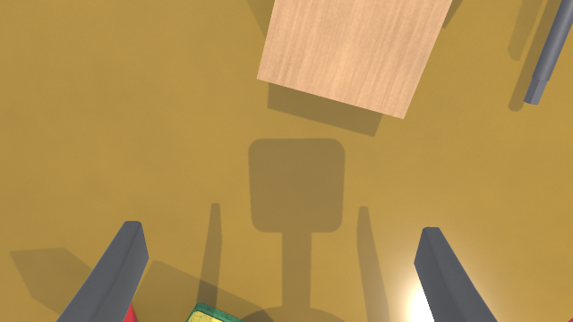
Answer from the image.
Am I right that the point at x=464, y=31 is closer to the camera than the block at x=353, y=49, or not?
No

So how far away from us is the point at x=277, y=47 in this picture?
5 inches from the camera.

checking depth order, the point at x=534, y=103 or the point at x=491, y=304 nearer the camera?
The point at x=534, y=103 is nearer the lens.

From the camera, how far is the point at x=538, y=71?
It's 6 inches away.

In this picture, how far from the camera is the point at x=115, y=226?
9 inches, roughly.

